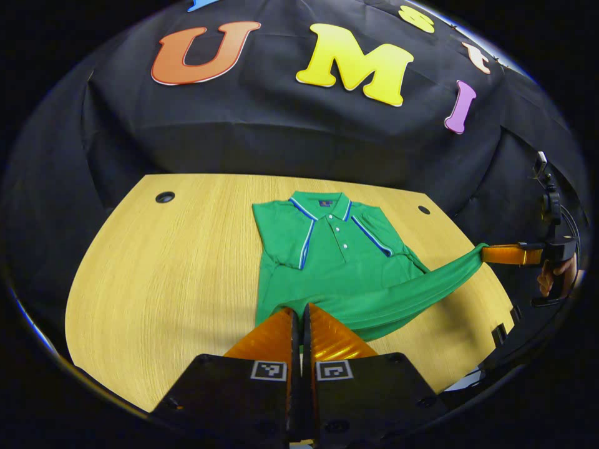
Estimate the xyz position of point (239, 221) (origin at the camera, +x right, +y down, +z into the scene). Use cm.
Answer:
(-12.6, -0.7, 41.0)

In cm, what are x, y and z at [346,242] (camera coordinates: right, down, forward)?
(9.8, 4.3, 40.4)

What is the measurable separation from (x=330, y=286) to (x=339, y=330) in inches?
8.51

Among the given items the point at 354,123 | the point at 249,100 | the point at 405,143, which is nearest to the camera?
the point at 249,100

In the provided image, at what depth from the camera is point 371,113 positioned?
1.561 ft

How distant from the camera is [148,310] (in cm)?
20.9

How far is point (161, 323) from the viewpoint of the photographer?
0.200 meters

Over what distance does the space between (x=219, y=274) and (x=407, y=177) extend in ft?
2.351

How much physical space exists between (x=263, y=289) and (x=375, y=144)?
1.866ft

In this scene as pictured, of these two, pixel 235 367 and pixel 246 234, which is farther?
pixel 246 234

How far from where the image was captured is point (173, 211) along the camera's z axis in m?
0.393

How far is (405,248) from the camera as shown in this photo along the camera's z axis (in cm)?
41.0

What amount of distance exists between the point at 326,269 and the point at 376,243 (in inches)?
5.85

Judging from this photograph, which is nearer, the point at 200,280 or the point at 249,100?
the point at 200,280

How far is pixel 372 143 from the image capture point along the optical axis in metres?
0.551

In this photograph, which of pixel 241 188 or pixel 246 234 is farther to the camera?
pixel 241 188

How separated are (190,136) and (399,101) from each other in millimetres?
629

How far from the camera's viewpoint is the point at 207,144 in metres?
0.476

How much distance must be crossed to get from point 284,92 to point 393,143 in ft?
1.276

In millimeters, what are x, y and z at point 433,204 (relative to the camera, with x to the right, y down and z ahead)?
(549, -98, 680)

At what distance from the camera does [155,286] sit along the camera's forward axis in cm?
24.5

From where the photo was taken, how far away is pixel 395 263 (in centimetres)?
37.3

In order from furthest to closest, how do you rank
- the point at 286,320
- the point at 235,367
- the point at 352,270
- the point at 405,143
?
the point at 405,143 > the point at 352,270 > the point at 286,320 > the point at 235,367
